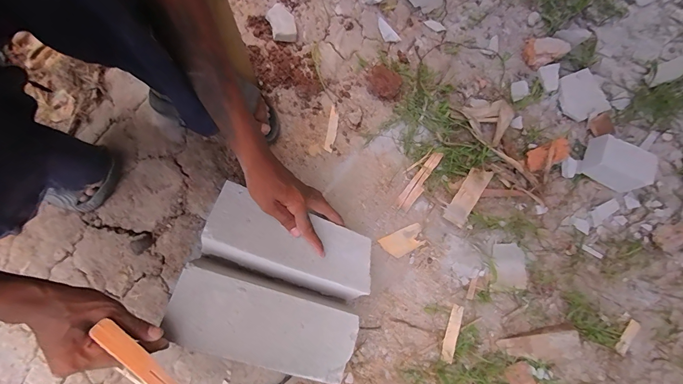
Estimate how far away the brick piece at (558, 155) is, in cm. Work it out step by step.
Opposite edges: (526, 163), (569, 146)
Physical size ≈ 9.4 cm
Size in pixels = √((569 − 526)² + (163 − 146)²) = 46 px
Focal length ≈ 330 px
Distance from the camera = focal length × physical size / size in pixels = 330 × 9.4 / 46 = 67.4 cm
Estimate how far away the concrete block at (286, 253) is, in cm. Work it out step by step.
Opposite edges: (209, 214), (370, 269)
Physical size ≈ 27.2 cm
Size in pixels = √((370 − 209)² + (269 − 214)²) = 170 px
Distance from the camera = focal length × physical size / size in pixels = 330 × 27.2 / 170 = 52.8 cm
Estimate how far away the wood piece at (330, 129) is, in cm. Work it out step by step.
Opposite edges: (336, 107), (327, 151)
Physical size ≈ 9.1 cm
Size in pixels = √((336 − 327)² + (151 − 107)²) = 45 px
Distance from the camera = focal length × physical size / size in pixels = 330 × 9.1 / 45 = 66.7 cm
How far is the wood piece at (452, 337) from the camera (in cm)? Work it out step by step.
Opposite edges: (458, 305), (445, 362)
Physical size ≈ 11.0 cm
Size in pixels = √((458 − 445)² + (362 − 305)²) = 58 px
Distance from the camera = focal length × physical size / size in pixels = 330 × 11.0 / 58 = 62.6 cm
